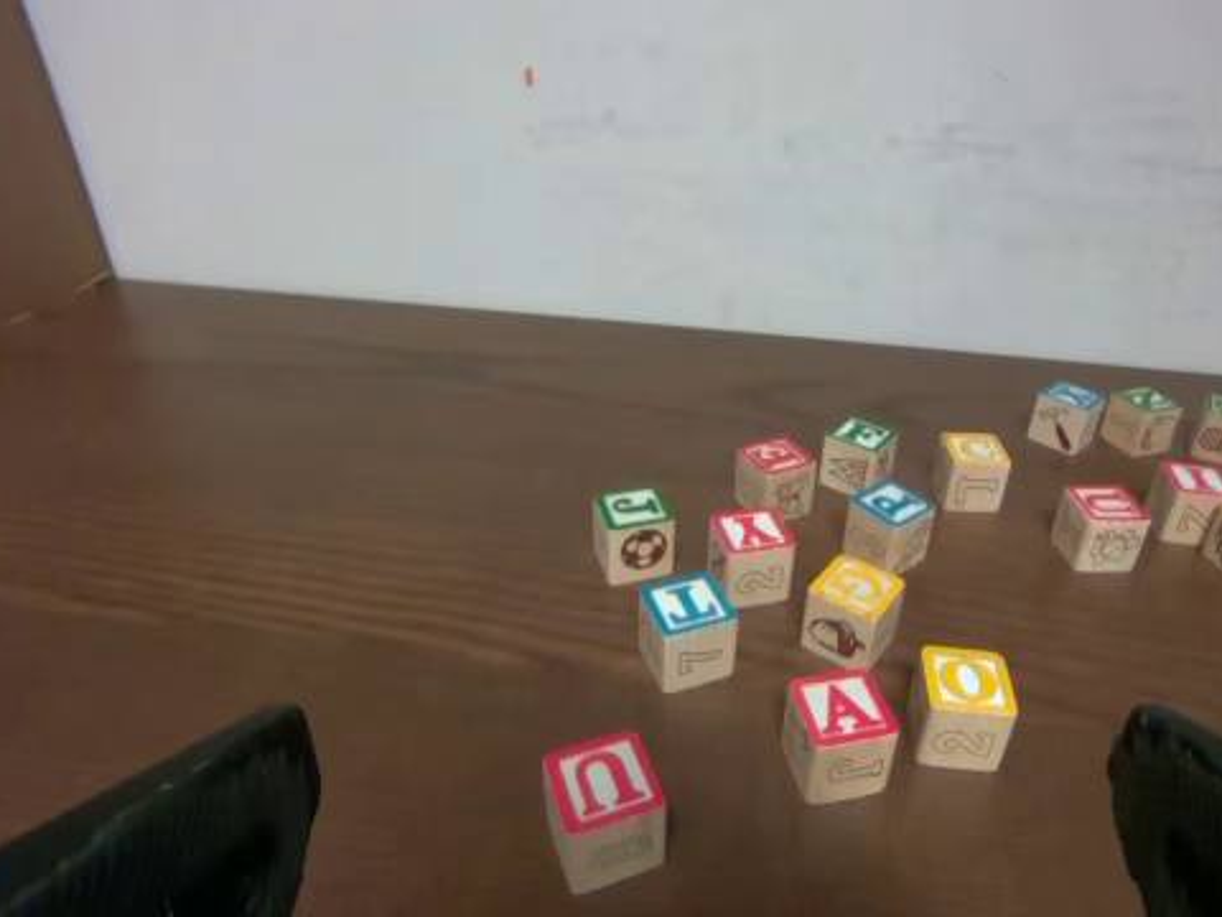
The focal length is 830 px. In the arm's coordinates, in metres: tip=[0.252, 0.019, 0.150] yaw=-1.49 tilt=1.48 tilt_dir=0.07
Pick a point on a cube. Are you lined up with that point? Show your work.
Cube: pixel (961, 709)
Going straight down, the gripper lands: below the image
Gap right in the image: about 0.094 m
Gap up in the image: about 0.131 m
Image right, in the arm's axes = (cos(yaw), sin(yaw)) = (cos(-1.49), sin(-1.49)) = (0.081, -0.997)
Image up, in the arm's axes = (-sin(yaw), cos(yaw)) = (0.997, 0.081)
Move = gap right * image right + gap up * image up = 0.094 * (0.081, -0.997) + 0.131 * (0.997, 0.081) = (0.138, -0.083) m
New position = tip + move = (0.252, 0.019) + (0.138, -0.083) = (0.390, -0.064) m
Distance to move = sqrt(0.138^2 + (-0.083)^2) = 0.161 m
Lined up (within 0.02 m)? 0.161 >= 0.02, so no
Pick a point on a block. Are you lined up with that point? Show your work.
Block: pixel (841, 729)
Going straight down, the gripper lands: below the image
Gap right in the image: about 0.052 m
Gap up in the image: about 0.120 m
Image right, in the arm's axes = (cos(yaw), sin(yaw)) = (cos(-1.49), sin(-1.49)) = (0.081, -0.997)
Image up, in the arm's axes = (-sin(yaw), cos(yaw)) = (0.997, 0.081)
Move = gap right * image right + gap up * image up = 0.052 * (0.081, -0.997) + 0.120 * (0.997, 0.081) = (0.124, -0.042) m
New position = tip + move = (0.252, 0.019) + (0.124, -0.042) = (0.376, -0.023) m
Distance to move = sqrt(0.124^2 + (-0.042)^2) = 0.131 m
Lined up (within 0.02 m)? 0.131 >= 0.02, so no
